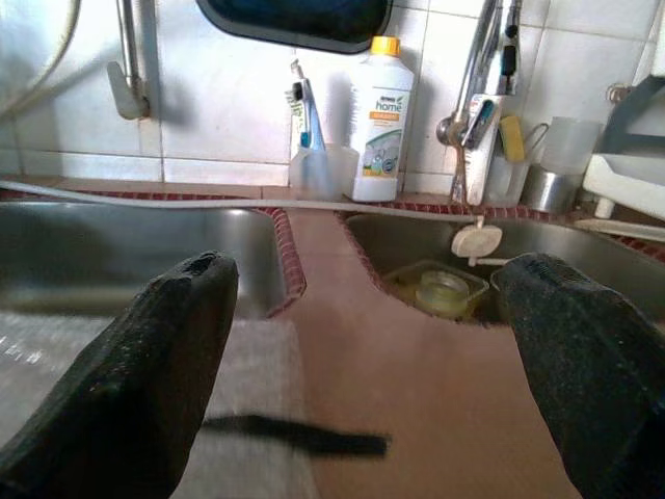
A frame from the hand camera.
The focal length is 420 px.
depth gap the spot at (180, 187) vs the spot at (496, 470):
0.420 m
nearer of the spot at (646, 344) and the spot at (53, 70):
the spot at (646, 344)
the spot at (344, 396) range from camera:
0.244 m
camera-to-spot at (430, 343) distance:
0.304 m
estimated 3D distance, the spot at (180, 187) to the spot at (509, 66):
0.476 m
